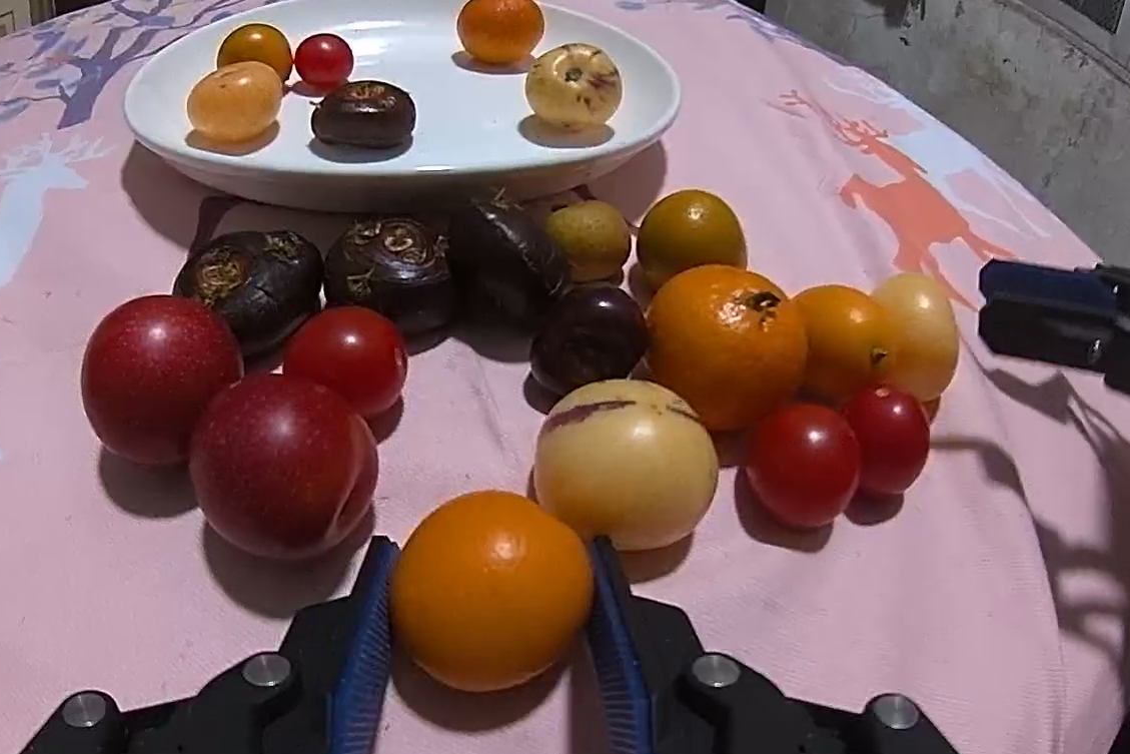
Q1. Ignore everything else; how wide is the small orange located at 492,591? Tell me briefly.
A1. For the small orange located at 492,591, the width is 1.4 inches.

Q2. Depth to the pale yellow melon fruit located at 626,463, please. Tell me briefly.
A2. The camera is separated from the pale yellow melon fruit located at 626,463 by 4.6 inches.

